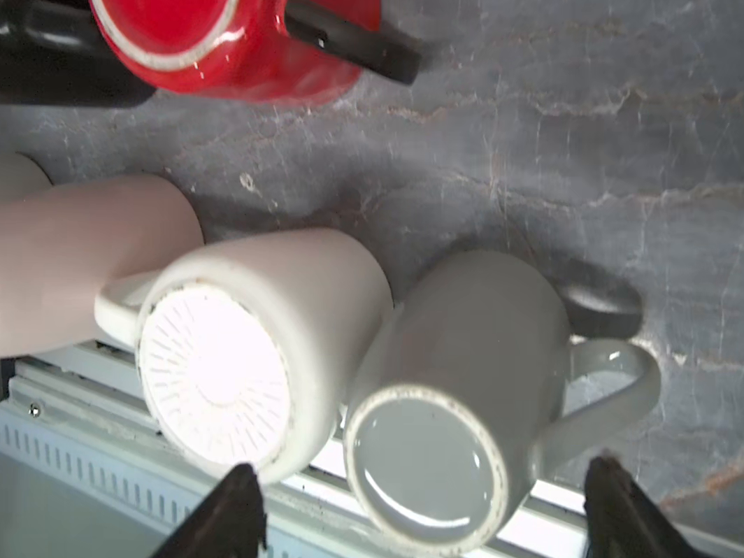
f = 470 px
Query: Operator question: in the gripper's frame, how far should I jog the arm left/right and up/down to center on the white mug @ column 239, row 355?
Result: Shift 6.6 centimeters left and 3.3 centimeters down.
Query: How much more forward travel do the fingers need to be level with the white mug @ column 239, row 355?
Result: About 7.5 centimeters, forward only.
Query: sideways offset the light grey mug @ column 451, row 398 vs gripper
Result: 1.0 centimeters right, approximately.
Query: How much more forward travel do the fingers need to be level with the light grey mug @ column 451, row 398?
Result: I'd say 3.8 centimeters.
